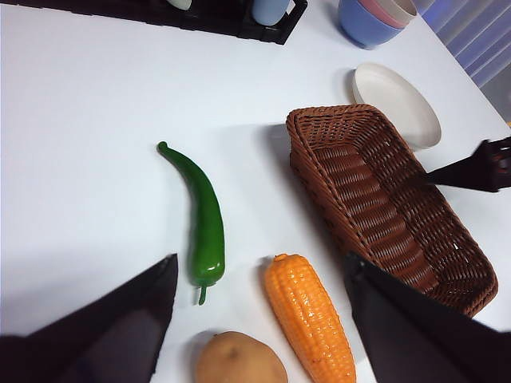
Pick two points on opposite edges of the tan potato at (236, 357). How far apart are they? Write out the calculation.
Real size ≈ 6.2 cm
Edges: (198, 357), (278, 357)
Size in pixels = 278 - 198 = 80 px
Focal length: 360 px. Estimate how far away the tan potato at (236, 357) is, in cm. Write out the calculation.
Depth = focal length · real size / size in pixels = 360 · 6.2 / 80 = 27.9 cm
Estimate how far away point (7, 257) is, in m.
0.283
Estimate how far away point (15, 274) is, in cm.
27.9
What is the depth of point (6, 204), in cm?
30.2
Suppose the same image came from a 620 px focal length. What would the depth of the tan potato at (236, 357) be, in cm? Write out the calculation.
Depth = focal length · real size / size in pixels = 620 · 6.2 / 80 = 48.0 cm
